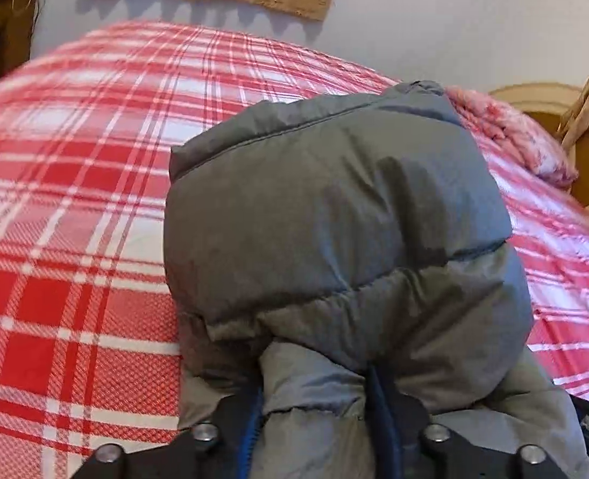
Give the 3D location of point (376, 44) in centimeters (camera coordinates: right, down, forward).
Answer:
(54.3, -141.0, 200.9)

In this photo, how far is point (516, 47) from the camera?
4.800ft

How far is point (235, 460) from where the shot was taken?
6.5 centimetres

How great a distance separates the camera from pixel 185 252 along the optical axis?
0.399 feet

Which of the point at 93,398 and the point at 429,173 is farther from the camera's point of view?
the point at 93,398

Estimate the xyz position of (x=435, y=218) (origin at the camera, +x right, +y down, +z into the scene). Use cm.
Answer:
(4.6, -0.8, 10.2)

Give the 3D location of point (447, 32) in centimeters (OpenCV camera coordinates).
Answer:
(109.2, -160.9, 193.1)

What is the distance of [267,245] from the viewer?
0.111m

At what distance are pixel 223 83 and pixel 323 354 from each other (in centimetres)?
61.2

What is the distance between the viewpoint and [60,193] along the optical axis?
0.233 meters

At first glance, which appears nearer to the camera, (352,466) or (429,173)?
(352,466)

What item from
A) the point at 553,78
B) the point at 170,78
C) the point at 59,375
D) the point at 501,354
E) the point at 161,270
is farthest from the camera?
the point at 553,78

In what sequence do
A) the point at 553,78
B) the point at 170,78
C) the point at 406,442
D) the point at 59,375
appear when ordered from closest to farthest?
the point at 406,442, the point at 59,375, the point at 170,78, the point at 553,78

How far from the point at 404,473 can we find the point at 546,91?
202.0 centimetres

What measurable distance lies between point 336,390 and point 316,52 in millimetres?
1415

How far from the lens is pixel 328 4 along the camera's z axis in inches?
68.21

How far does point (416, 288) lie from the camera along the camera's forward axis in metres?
0.103

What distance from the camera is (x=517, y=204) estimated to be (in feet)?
2.114

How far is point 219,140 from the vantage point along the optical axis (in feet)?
0.418

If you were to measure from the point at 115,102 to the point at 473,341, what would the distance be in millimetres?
519

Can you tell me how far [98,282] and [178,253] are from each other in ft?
0.363

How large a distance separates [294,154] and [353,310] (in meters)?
0.057

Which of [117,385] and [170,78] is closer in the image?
[117,385]
